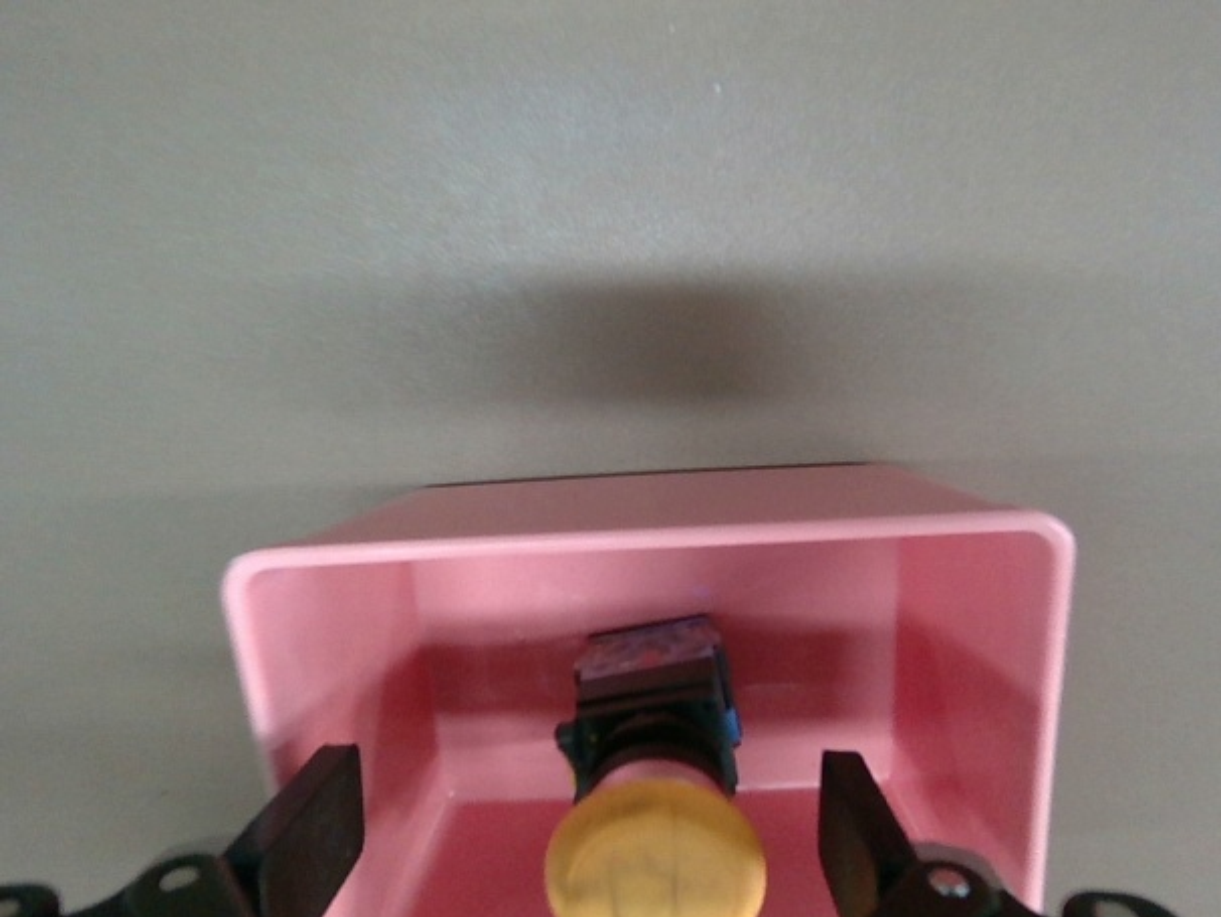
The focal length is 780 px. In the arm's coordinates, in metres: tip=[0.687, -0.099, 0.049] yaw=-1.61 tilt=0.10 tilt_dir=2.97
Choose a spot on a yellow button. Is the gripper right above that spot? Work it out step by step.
Yellow button: pixel (655, 871)
Going straight down, the gripper lands at: (598, 770)
Offset right in the image ≈ 0.012 m
Offset up in the image ≈ 0.001 m
Image right, in the arm's axes = (cos(yaw), sin(yaw)) = (cos(-1.61), sin(-1.61)) = (-0.039, -0.999)
Image up, in the arm's axes = (-sin(yaw), cos(yaw)) = (0.999, -0.039)
Move = offset right × image right + offset up × image up = 0.012 × (-0.039, -0.999) + 0.001 × (0.999, -0.039) = (0.001, -0.012) m
Goal = tip + move = (0.687, -0.099) + (0.001, -0.012) = (0.688, -0.111) m
Length of the move = √(0.001² + (-0.012)²) = 0.012 m
Lined up (within 0.02 m)? 0.012 < 0.02, so yes
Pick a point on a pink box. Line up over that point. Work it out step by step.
Pink box: pixel (968, 627)
Going straight down, the gripper lands at: (598, 770)
Offset right in the image ≈ 0.081 m
Offset up in the image ≈ 0.026 m
Image right, in the arm's axes = (cos(yaw), sin(yaw)) = (cos(-1.61), sin(-1.61)) = (-0.039, -0.999)
Image up, in the arm's axes = (-sin(yaw), cos(yaw)) = (0.999, -0.039)
Move = offset right × image right + offset up × image up = 0.081 × (-0.039, -0.999) + 0.026 × (0.999, -0.039) = (0.023, -0.082) m
Goal = tip + move = (0.687, -0.099) + (0.023, -0.082) = (0.710, -0.181) m
Length of the move = √(0.023² + (-0.082)²) = 0.085 m
Lined up to begin with (within 0.02 m)? 0.085 ≥ 0.02, so no
